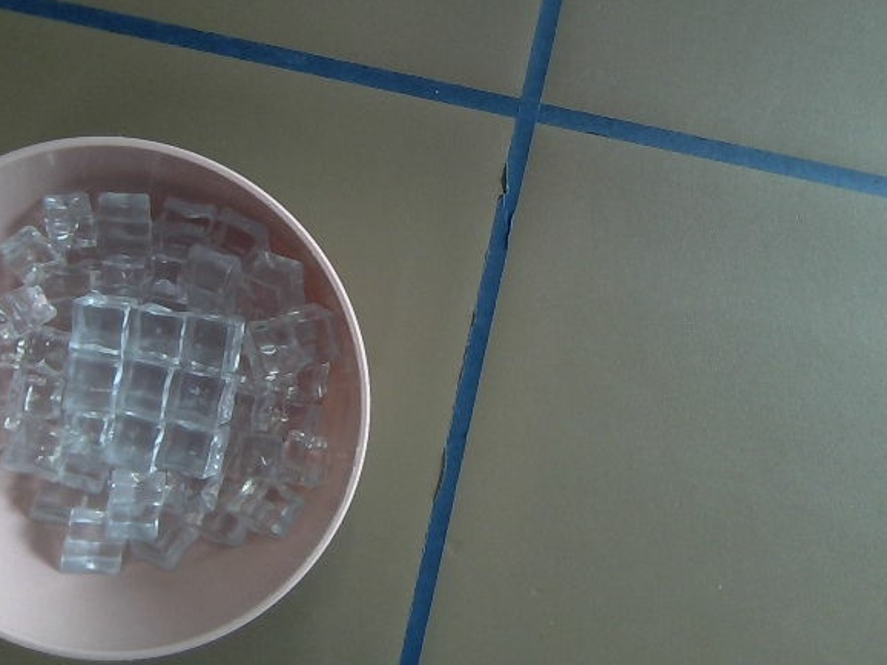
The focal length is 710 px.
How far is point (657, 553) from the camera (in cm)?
37.4
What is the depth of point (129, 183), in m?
0.310
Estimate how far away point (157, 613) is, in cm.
30.4
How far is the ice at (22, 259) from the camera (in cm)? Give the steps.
True span ≈ 2.2 cm
Edge pixels: (9, 271), (46, 239)
Span in pixels = sqrt((46 - 9)^2 + (271 - 239)^2) = 49 px
Distance from the camera = focal length * true span / span in pixels = 710 * 2.2 / 49 = 31.9 cm
